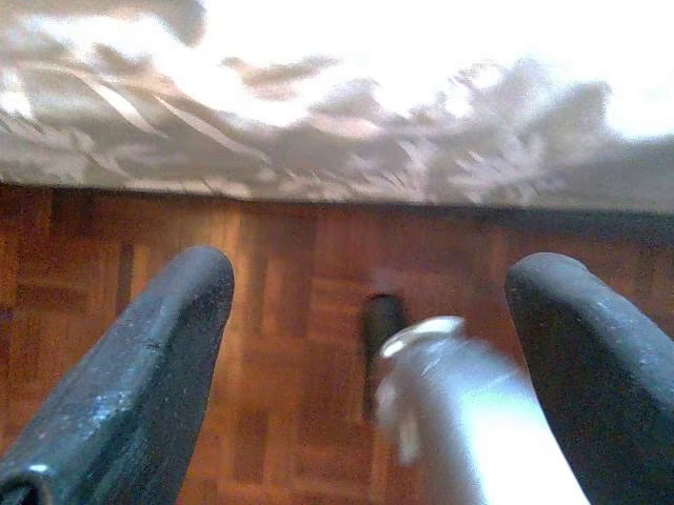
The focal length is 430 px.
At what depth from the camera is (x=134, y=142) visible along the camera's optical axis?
319mm

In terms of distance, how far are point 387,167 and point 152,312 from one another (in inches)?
11.24

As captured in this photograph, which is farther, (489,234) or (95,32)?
(489,234)

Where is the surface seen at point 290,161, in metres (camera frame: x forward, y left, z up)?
(0.334, 0.040, 0.072)

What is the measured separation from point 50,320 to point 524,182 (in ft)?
2.58

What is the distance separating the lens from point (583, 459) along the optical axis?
7.4cm

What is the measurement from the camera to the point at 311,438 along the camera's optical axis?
0.70 metres

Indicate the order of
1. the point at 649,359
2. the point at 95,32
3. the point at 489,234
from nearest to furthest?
the point at 649,359
the point at 95,32
the point at 489,234

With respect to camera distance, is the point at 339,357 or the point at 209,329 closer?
the point at 209,329

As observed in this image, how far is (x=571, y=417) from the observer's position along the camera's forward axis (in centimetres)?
7.7

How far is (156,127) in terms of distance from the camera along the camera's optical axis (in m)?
0.30

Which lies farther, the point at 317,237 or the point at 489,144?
the point at 317,237

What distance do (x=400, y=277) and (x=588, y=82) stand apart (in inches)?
17.65

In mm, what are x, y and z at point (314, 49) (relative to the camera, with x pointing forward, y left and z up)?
(264, 16, 128)

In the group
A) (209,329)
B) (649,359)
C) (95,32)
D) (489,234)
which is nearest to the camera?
(649,359)

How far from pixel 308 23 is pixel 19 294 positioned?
75.6cm

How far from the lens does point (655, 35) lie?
9.64 inches

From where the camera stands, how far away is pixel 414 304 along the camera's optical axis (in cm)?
67.8

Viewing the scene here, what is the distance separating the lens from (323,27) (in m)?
0.26

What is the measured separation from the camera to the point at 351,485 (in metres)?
0.70

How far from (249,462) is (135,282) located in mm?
363

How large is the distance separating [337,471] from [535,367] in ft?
2.31

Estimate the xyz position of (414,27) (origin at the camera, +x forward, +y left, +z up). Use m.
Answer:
(0.255, -0.045, 0.137)
